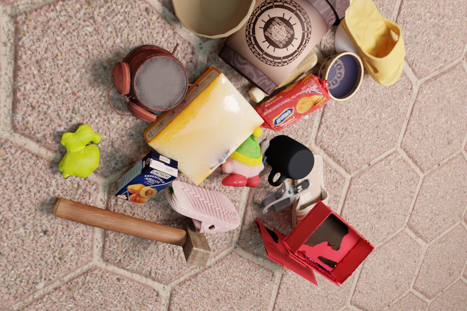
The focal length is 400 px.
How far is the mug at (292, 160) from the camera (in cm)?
93.6
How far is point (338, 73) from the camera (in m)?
0.906
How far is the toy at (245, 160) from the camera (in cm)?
88.8
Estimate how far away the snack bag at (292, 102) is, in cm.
87.0
